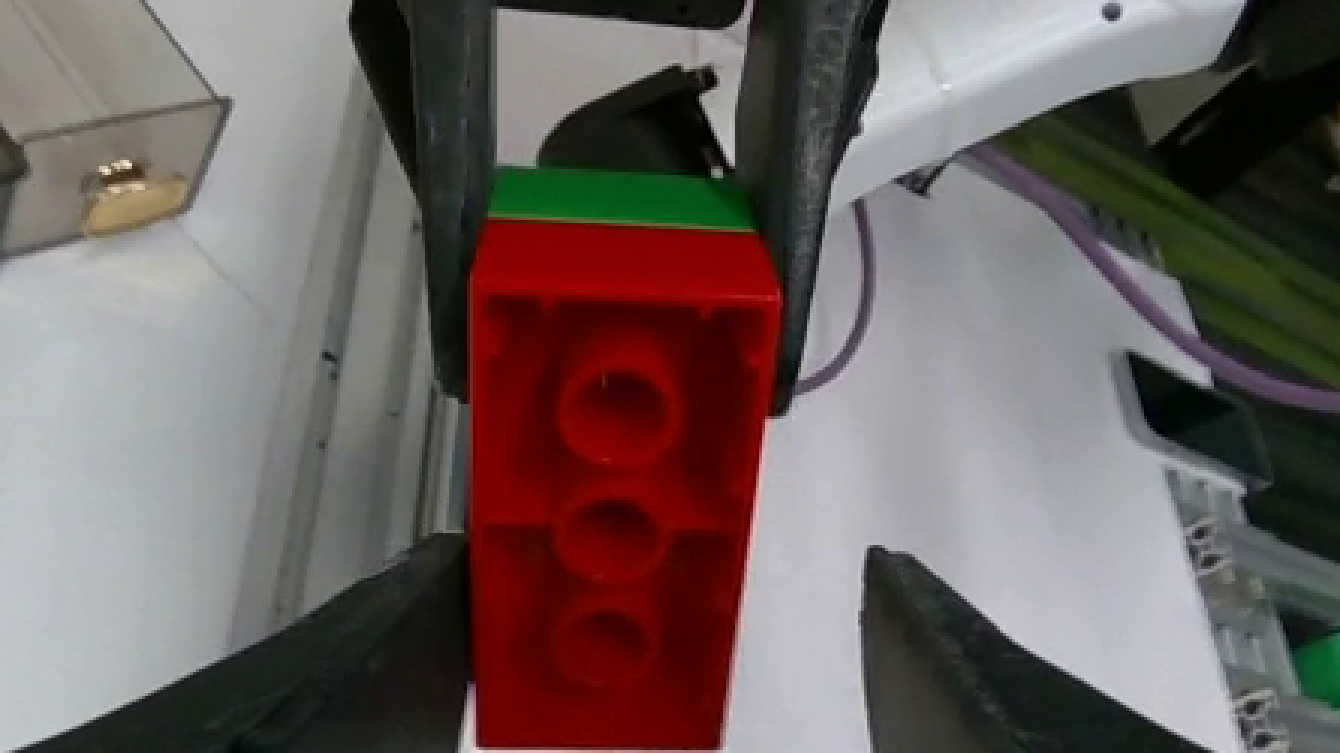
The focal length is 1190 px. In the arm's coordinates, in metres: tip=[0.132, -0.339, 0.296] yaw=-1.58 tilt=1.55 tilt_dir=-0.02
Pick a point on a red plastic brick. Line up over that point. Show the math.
Red plastic brick: pixel (624, 474)
Going straight down, the gripper lands at: (662, 570)
Gap right in the image ≈ -0.015 m
Gap up in the image ≈ -0.003 m
Image right, in the arm's axes = (cos(yaw), sin(yaw)) = (cos(-1.58), sin(-1.58)) = (-0.009, -1.000)
Image up, in the arm's axes = (-sin(yaw), cos(yaw)) = (1.000, -0.009)
Move = gap right × image right + gap up × image up = -0.015 × (-0.009, -1.000) + (-0.003) × (1.000, -0.009) = (-0.003, 0.015) m
New position = tip + move = (0.132, -0.339) + (-0.003, 0.015) = (0.129, -0.324) m
Distance to move = √((-0.003)² + 0.015²) = 0.015 m
Already lined up (within 0.02 m)? 0.015 < 0.02, so yes
